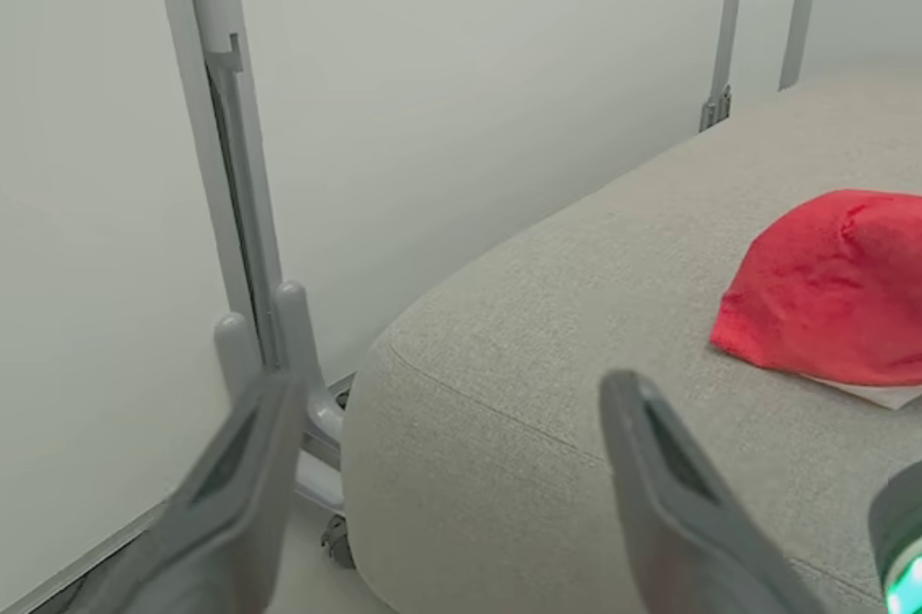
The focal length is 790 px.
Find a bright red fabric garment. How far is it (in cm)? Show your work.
Position in the image: (887, 294)
Endpoints: (884, 385), (905, 196)
Span in pixels = √((905 - 884)² + (385 - 196)²) = 190 px
True span ≈ 10.7 cm
Depth = focal length · true span / span in pixels = 790 · 10.7 / 190 = 44.5 cm
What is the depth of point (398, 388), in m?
0.567
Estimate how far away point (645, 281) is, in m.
0.581
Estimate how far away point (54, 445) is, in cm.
69.2
